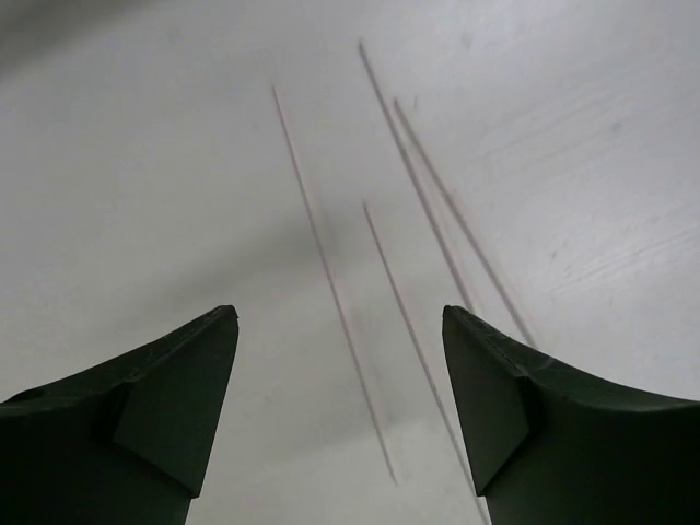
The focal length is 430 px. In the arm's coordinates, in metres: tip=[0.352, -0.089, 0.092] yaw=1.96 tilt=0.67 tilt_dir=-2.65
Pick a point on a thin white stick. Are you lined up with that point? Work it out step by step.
Thin white stick: pixel (280, 112)
Spot straight below the gripper: (353, 267)
Offset right in the image ≈ -0.034 m
Offset up in the image ≈ 0.076 m
Image right, in the arm's axes = (cos(yaw), sin(yaw)) = (cos(1.96), sin(1.96)) = (-0.379, 0.925)
Image up, in the arm's axes = (-sin(yaw), cos(yaw)) = (-0.925, -0.379)
Move = offset right × image right + offset up × image up = -0.034 × (-0.379, 0.925) + 0.076 × (-0.925, -0.379) = (-0.057, -0.060) m
New position = tip + move = (0.352, -0.089) + (-0.057, -0.060) = (0.295, -0.149) m
Length of the move = √((-0.057)² + (-0.060)²) = 0.083 m
Lined up (within 0.02 m)? 0.083 ≥ 0.02, so no
